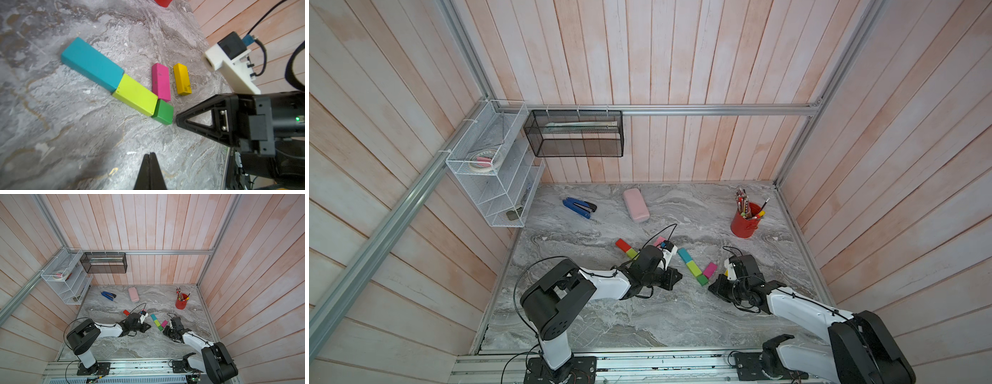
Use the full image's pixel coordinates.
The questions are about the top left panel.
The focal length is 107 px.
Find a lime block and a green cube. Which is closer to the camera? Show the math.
Lime block: at (135, 94), depth ≈ 13.8 cm
Green cube: at (163, 112), depth ≈ 16.1 cm
Comparison: 13.8 < 16.1
Closer: lime block
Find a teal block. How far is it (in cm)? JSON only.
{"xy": [92, 64], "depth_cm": 11.6}
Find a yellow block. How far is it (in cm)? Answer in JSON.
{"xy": [182, 78], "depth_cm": 21.4}
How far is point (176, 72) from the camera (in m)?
0.22
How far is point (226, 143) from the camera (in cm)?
14.7
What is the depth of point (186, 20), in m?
0.34
